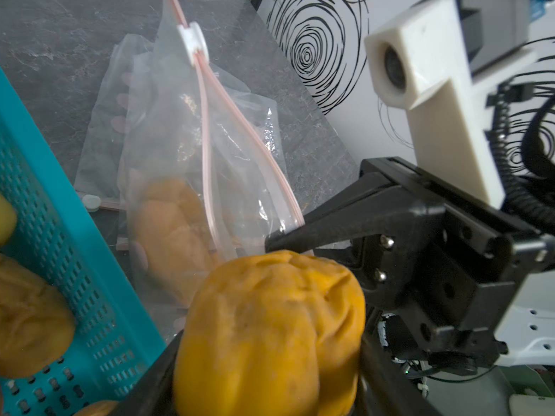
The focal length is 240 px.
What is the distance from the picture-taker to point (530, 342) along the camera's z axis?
281mm

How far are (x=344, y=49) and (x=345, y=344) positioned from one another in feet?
2.180

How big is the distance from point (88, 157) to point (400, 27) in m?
0.303

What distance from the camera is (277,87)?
0.533 metres

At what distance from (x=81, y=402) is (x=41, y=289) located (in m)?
0.094

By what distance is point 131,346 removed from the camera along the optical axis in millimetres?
142

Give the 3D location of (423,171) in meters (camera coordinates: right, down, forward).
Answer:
(0.085, -0.020, 0.142)

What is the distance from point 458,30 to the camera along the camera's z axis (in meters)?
0.085

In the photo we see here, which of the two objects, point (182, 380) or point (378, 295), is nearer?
point (182, 380)

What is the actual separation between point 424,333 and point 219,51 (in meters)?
0.523

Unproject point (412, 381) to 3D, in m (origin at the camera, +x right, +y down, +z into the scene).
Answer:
(0.037, 0.044, 0.066)

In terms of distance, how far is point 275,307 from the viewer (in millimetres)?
71

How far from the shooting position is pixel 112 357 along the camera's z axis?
0.166 metres

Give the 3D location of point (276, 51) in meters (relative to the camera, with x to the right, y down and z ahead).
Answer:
(-0.003, -0.368, 0.600)

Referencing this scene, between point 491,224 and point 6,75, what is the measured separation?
16.72 inches

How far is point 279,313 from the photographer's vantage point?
2.74 inches

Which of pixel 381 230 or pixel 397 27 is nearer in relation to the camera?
pixel 397 27

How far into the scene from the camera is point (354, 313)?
0.259 ft

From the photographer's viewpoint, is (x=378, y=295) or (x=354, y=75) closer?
(x=378, y=295)

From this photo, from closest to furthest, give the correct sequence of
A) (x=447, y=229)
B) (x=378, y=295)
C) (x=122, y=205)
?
(x=447, y=229) → (x=378, y=295) → (x=122, y=205)

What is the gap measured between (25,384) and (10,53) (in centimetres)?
31.3

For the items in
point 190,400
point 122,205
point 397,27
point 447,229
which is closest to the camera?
point 190,400

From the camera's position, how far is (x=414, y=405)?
6.0 cm
